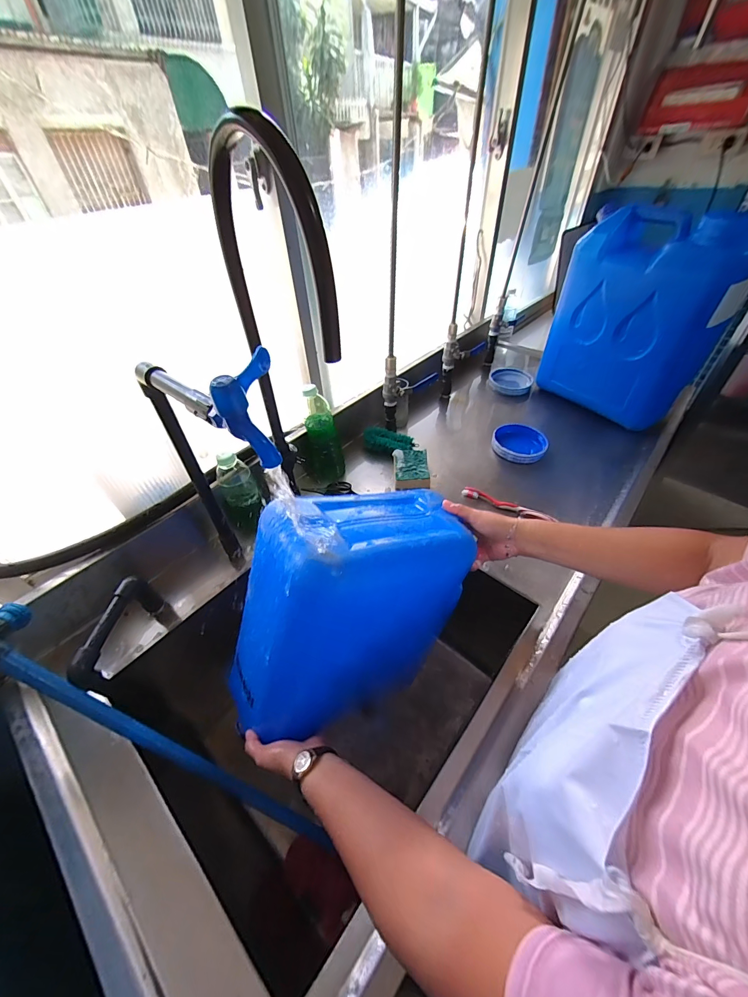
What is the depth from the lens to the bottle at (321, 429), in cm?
77.5
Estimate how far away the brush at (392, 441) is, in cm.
86.0
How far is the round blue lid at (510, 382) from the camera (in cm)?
107.2
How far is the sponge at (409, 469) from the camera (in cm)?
80.2
